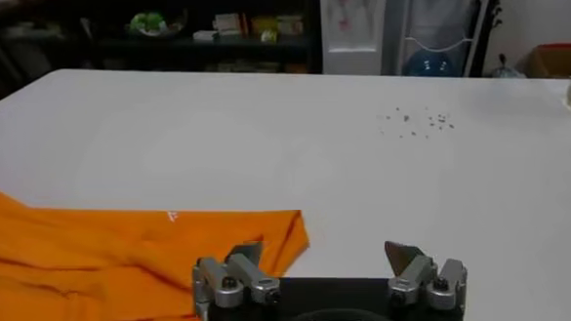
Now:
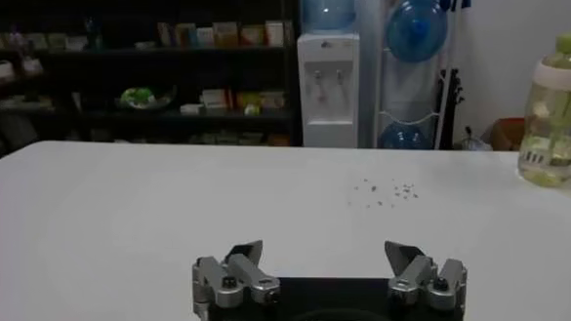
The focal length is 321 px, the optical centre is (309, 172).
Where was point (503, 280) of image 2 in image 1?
[541, 213]
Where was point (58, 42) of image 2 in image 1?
out of view
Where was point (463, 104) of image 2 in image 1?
[499, 29]
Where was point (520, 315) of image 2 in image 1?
[558, 247]
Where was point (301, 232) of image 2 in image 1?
[330, 162]
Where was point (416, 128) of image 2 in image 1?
[444, 56]
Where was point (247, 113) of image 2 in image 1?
[263, 40]
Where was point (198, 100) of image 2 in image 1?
[211, 27]
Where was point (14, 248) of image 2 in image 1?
[51, 175]
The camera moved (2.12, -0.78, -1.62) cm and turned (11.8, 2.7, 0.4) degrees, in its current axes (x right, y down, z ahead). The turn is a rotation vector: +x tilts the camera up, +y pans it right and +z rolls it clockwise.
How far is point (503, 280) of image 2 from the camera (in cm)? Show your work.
Same point in image 1: (541, 213)
Lens distortion: small
Corrected for the turn = (541, 213) rotated by (-11.8, -2.7, -0.4) degrees = (530, 279)
Disparity in x = 530 − 503 = 27 px
Pixels from centre = 530 − 309 = 221 px
Depth = (focal length × move right − pixels from centre × move ahead) / disparity = (321 × 2.12 − 221 × (-1.62)) / 27 = (680.52 − (-358.02)) / 27 = 1038.54 / 27 = 38.5 cm
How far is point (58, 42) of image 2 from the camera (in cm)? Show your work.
Same point in image 1: out of view, so can't triangulate
Estimated depth ≈ 200.6 cm
